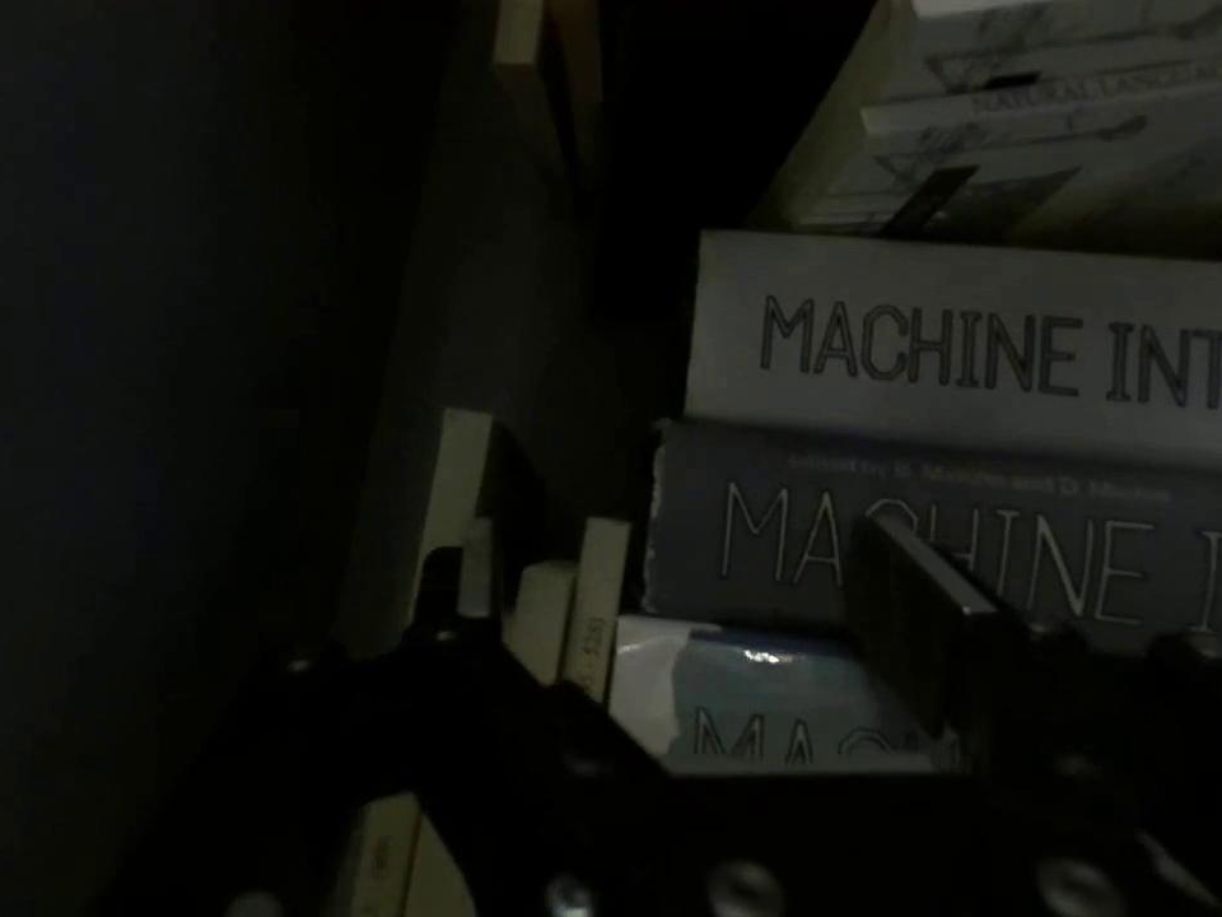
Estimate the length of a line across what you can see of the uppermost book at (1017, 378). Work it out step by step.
Real size ≈ 3.9 cm
Opposite edges: (1011, 449), (1028, 251)
Apparent size = √((1028 − 1011)² + (449 − 251)²) = 199 px
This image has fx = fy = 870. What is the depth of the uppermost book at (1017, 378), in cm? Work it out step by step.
Depth = focal length × real size / apparent size = 870 × 3.9 / 199 = 17.1 cm
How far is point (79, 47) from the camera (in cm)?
13.5
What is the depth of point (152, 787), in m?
0.20
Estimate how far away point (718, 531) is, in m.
0.17
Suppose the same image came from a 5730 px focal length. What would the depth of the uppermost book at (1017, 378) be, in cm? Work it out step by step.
Depth = focal length × real size / apparent size = 5730 × 3.9 / 199 = 112.3 cm
